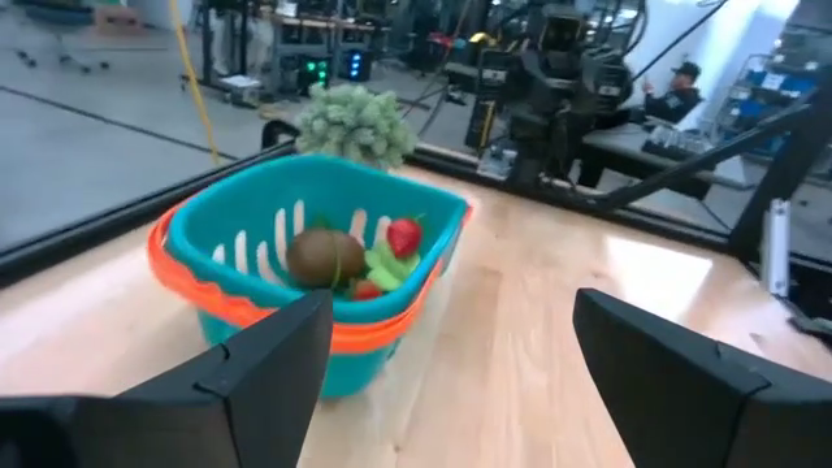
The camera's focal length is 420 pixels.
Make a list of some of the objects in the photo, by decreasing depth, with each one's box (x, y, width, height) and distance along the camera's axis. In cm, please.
- computer tower: [339, 49, 33, 33], 449.2 cm
- computer tower: [296, 56, 36, 40], 442.9 cm
- green artificial plant: [296, 84, 120, 86], 48.5 cm
- green toy vegetable: [364, 240, 57, 52], 36.1 cm
- red strawberry: [386, 218, 36, 41], 35.8 cm
- red strawberry: [352, 280, 32, 20], 35.1 cm
- brown kiwi fruit: [286, 229, 79, 60], 34.7 cm
- teal plastic basket: [166, 155, 302, 169], 30.9 cm

